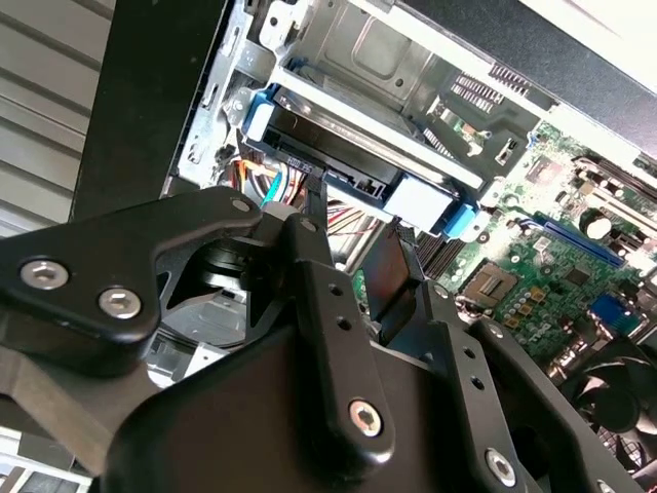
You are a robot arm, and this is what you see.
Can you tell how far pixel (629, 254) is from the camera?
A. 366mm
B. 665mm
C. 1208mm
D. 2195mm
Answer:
A
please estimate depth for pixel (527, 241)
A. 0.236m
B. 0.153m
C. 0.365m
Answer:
C
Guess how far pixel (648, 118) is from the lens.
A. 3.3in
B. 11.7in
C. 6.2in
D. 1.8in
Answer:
C
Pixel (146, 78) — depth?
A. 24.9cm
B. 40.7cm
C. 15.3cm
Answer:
C
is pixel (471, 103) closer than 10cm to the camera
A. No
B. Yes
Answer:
A
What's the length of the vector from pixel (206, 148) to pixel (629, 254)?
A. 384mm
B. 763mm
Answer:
A
